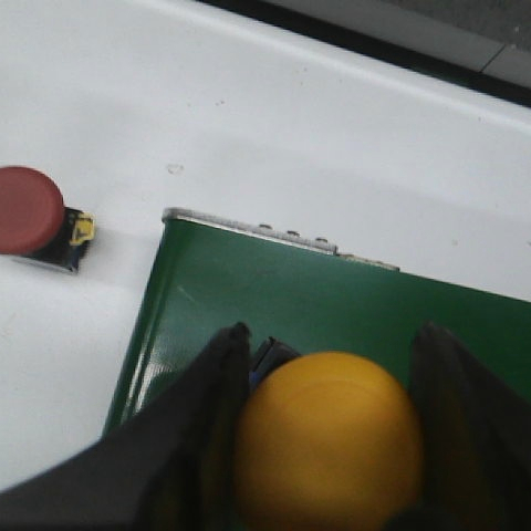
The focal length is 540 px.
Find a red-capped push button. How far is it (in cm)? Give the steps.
Pixel: (19, 204)
Edges: (19, 166), (19, 253)
Span in the image = 253 − 166 = 87 px
Actual span ≈ 3.6 cm
Distance = focal length × actual span / span in the image = 540 × 3.6 / 87 = 22.3 cm
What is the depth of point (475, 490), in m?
0.084
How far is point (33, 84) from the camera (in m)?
0.309
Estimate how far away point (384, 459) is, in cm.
10.2
